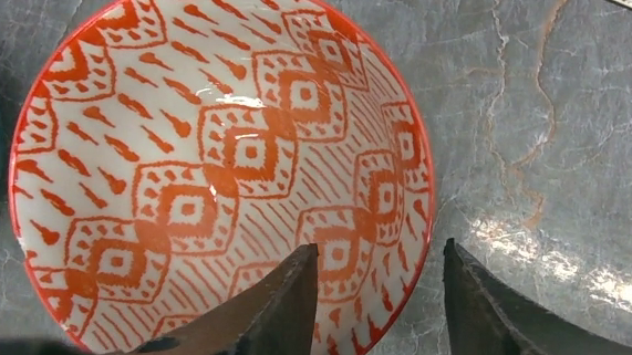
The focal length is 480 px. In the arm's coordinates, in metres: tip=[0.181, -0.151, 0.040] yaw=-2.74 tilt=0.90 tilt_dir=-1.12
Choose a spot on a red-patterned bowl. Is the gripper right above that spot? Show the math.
Red-patterned bowl: pixel (220, 137)
Spot straight below the gripper: (381, 254)
Error right in the picture ≈ -0.054 m
Error up in the picture ≈ 0.038 m
Picture right, in the arm's axes = (cos(yaw), sin(yaw)) = (cos(-2.74), sin(-2.74)) = (-0.920, -0.391)
Picture up, in the arm's axes = (-sin(yaw), cos(yaw)) = (0.391, -0.920)
Move = error right · picture right + error up · picture up = -0.054 · (-0.920, -0.391) + 0.038 · (0.391, -0.920) = (0.065, -0.014) m
Goal = tip + move = (0.181, -0.151) + (0.065, -0.014) = (0.246, -0.165) m
Distance to move = √(0.065² + (-0.014)²) = 0.066 m
Lined up (within 0.02 m)? 0.066 ≥ 0.02, so no
